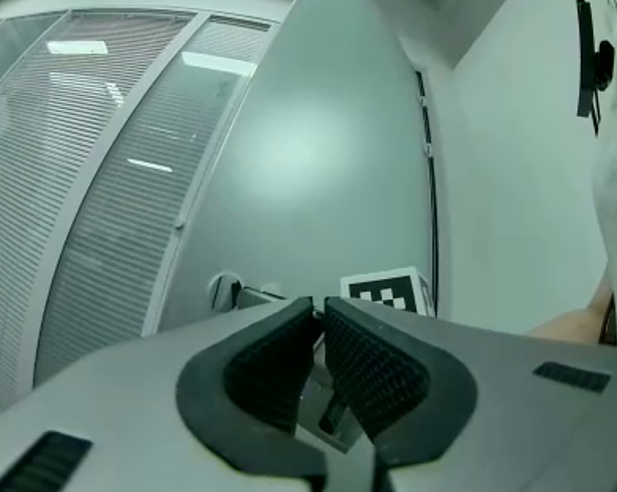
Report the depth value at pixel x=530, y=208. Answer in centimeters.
61.8cm.

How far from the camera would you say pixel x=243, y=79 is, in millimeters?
795mm.

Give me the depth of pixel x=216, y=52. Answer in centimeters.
80.9cm.

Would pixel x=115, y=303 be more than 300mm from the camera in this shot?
Yes.

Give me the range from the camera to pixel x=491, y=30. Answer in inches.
27.2in.

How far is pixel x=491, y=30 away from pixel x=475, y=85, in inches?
13.0in.

